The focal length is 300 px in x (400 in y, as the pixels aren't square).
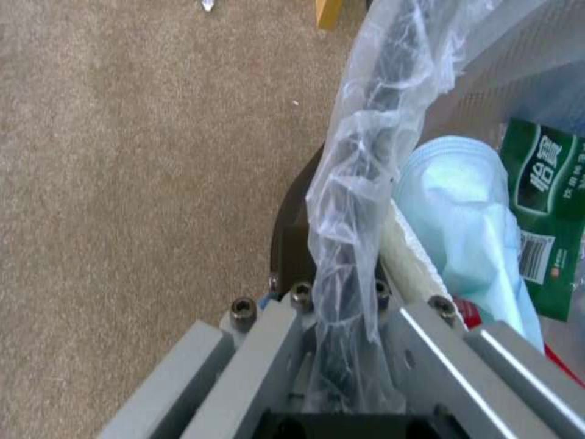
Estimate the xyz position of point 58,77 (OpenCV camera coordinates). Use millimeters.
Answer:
(-285, -133, 360)

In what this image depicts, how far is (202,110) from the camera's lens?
0.39 metres

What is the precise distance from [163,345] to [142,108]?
221 millimetres

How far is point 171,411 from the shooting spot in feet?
0.21

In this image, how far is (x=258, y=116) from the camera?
15.95 inches

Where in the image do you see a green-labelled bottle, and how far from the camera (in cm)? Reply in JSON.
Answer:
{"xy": [545, 196], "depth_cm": 18.6}

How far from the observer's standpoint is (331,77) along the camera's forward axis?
1.457 feet

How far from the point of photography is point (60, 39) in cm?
37.0

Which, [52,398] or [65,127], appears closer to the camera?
[52,398]

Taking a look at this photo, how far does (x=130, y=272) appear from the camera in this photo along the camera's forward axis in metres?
0.33

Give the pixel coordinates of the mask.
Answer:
(463,213)

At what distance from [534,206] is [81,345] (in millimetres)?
412

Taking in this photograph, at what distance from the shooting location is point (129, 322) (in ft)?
1.06

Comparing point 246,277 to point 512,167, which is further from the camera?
point 246,277

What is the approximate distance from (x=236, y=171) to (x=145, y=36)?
18.5cm

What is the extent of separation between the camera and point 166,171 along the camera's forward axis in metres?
0.36

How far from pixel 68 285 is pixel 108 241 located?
0.05 m

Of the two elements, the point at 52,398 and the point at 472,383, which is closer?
the point at 472,383

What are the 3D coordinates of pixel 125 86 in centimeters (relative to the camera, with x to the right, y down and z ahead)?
(-21.1, -13.0, 37.5)
